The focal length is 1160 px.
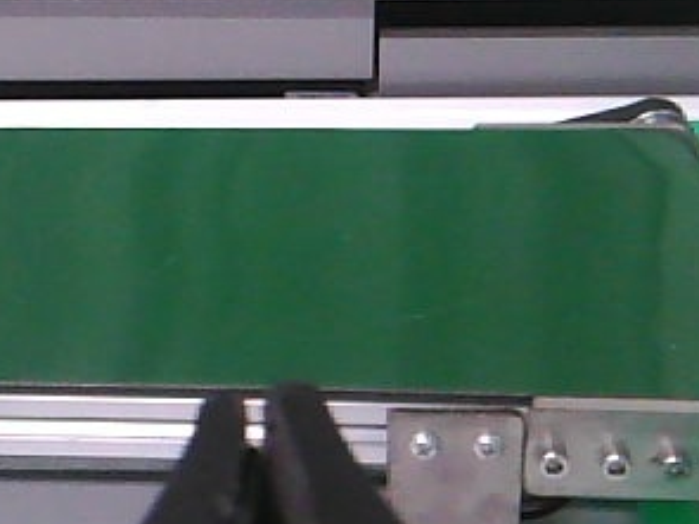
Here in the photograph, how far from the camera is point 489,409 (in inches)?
11.95

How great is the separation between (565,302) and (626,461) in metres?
0.054

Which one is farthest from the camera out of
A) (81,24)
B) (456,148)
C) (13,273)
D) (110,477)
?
(81,24)

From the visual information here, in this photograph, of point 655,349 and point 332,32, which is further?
point 332,32

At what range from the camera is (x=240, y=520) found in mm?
89

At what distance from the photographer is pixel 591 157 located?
414mm

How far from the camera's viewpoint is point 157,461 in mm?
314

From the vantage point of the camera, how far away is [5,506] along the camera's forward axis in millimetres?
367

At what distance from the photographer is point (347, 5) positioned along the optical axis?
1.974ft

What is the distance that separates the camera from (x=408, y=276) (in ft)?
1.145

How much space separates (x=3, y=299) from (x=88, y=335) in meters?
0.033

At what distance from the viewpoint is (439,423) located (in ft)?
0.998

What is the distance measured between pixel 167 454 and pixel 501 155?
0.170m

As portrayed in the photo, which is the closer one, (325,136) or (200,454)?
(200,454)

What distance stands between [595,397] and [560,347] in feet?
0.070

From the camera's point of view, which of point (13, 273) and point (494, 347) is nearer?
point (494, 347)

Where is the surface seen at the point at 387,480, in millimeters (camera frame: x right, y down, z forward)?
(10, 57, 313)

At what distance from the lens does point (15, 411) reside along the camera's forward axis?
0.996 ft

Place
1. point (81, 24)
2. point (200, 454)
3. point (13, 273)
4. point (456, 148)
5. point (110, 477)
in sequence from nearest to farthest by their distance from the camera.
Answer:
point (200, 454), point (13, 273), point (110, 477), point (456, 148), point (81, 24)

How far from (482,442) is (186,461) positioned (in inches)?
8.42

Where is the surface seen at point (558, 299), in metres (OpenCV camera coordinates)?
(0.059, 0.010, 0.340)

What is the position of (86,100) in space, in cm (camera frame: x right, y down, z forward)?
(-14.3, -8.8, 62.4)

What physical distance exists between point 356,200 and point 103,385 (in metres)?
0.118
